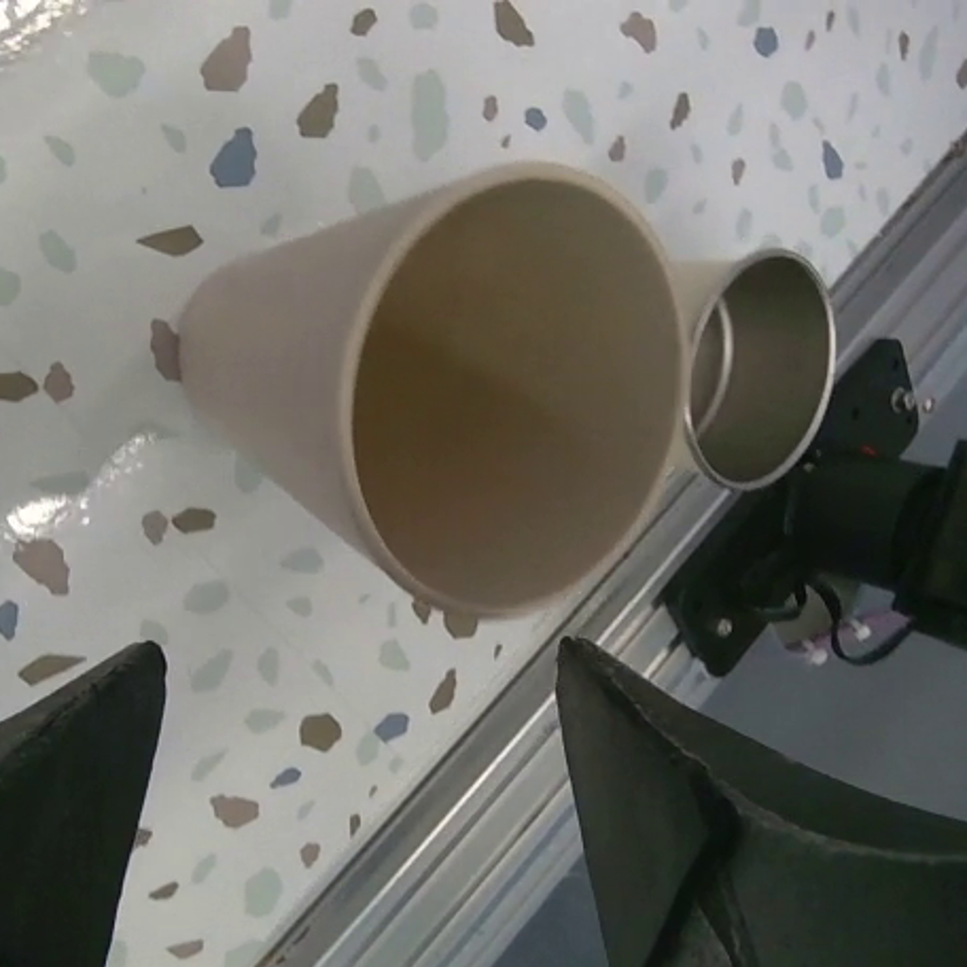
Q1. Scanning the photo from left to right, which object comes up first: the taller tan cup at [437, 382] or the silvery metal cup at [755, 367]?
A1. the taller tan cup

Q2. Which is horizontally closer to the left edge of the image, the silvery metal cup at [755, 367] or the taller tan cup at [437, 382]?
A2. the taller tan cup

